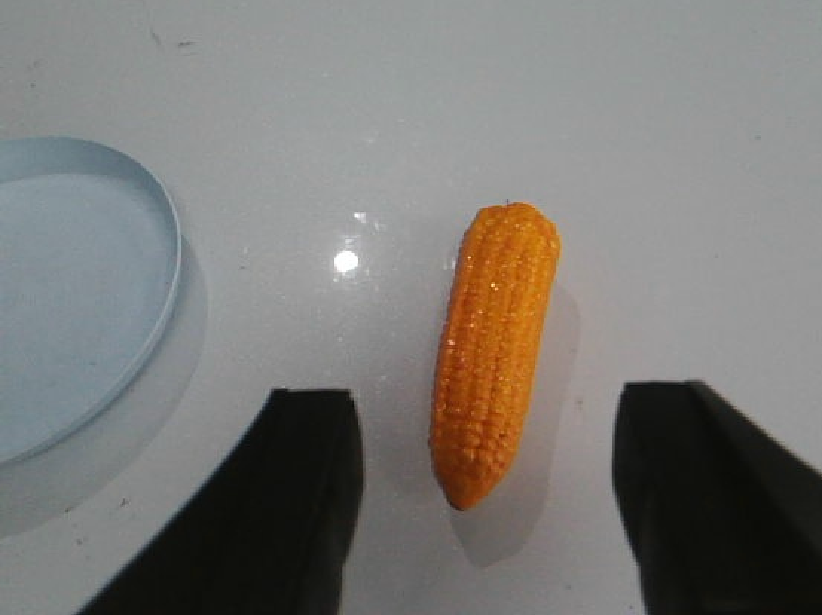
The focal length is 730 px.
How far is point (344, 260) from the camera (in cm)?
37.4
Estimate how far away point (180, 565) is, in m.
0.077
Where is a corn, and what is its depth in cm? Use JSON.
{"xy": [510, 247], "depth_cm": 32.4}
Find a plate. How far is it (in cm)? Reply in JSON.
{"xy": [91, 236], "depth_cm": 38.6}
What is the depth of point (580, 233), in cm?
37.7
